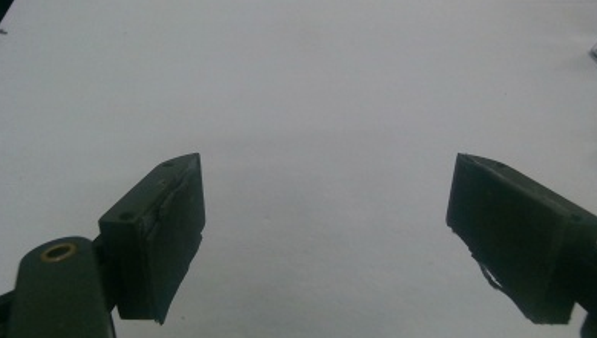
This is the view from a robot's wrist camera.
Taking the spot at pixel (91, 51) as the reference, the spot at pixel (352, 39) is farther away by 32 mm.
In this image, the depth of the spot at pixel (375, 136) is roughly 185 mm.
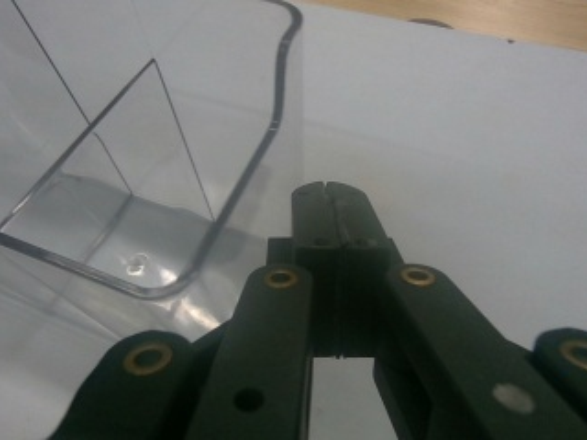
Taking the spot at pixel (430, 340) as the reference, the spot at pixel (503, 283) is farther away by 97 mm.
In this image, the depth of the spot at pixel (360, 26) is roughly 254 mm.
